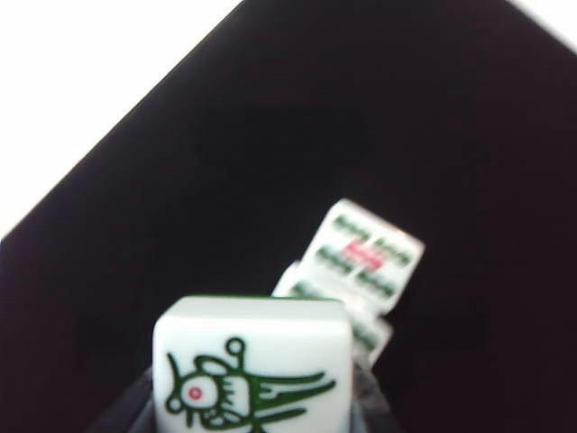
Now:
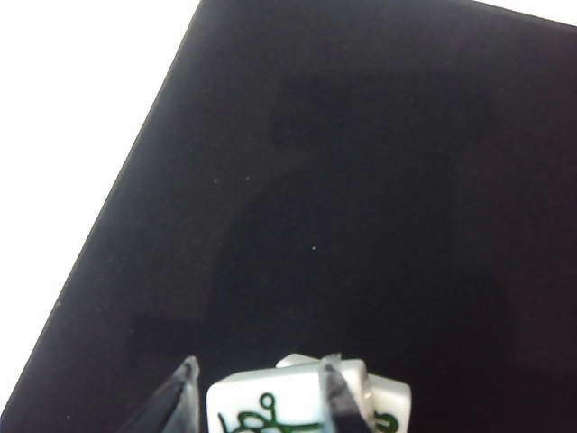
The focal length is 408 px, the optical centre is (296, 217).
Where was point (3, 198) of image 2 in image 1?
[83, 19]
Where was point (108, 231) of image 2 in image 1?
[190, 76]
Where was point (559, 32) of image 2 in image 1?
[557, 48]
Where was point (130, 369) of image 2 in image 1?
[187, 189]
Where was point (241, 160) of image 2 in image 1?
[320, 57]
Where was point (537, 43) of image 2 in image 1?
[543, 51]
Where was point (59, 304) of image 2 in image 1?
[127, 122]
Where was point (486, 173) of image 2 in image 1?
[492, 121]
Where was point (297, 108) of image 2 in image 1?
[374, 35]
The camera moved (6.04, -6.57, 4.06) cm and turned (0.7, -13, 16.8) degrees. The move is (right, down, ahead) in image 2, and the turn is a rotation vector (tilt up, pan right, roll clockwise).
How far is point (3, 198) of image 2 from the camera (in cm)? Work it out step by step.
Same point in image 1: (83, 19)
Lens distortion: small
Without the rotation = (83, 19) rotated by (-0.7, 13, -16.8) degrees = (149, 94)
Shift in x = 149 - 3 = 146 px
Pixels from centre = 149 - 296 = -147 px
Depth = (focal length * move right - pixels from centre * move ahead) / shift = (408 * 6.04 - (-147) * 4.06) / 146 = (2464.32 - (-596.82)) / 146 = 3061.14 / 146 = 21.0 cm
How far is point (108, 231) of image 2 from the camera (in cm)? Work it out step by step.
Same point in image 1: (190, 76)
Lens distortion: small
Without the rotation = (190, 76) rotated by (-0.7, 13, -16.8) degrees = (250, 109)
Shift in x = 250 - 108 = 142 px
Pixels from centre = 250 - 296 = -46 px
Depth = (focal length * move right - pixels from centre * move ahead) / shift = (408 * 6.04 - (-46) * 4.06) / 142 = (2464.32 - (-186.76)) / 142 = 2651.08 / 142 = 18.7 cm
